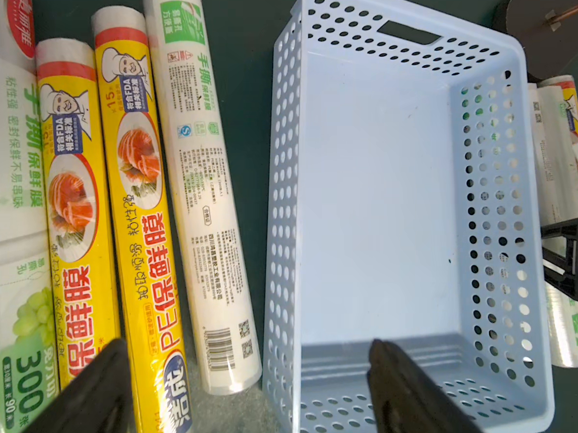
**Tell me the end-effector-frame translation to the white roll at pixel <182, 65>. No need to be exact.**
5 cm to the left, 5 cm up, 19 cm forward

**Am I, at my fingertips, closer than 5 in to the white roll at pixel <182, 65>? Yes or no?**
No

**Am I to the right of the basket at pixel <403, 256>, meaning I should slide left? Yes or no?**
No

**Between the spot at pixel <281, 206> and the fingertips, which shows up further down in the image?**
The fingertips

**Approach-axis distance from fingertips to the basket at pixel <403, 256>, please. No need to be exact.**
Around 21 cm

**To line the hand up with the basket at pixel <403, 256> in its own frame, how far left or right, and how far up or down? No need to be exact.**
15 cm to the right, 14 cm down

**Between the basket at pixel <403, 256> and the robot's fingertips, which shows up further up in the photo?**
The basket at pixel <403, 256>

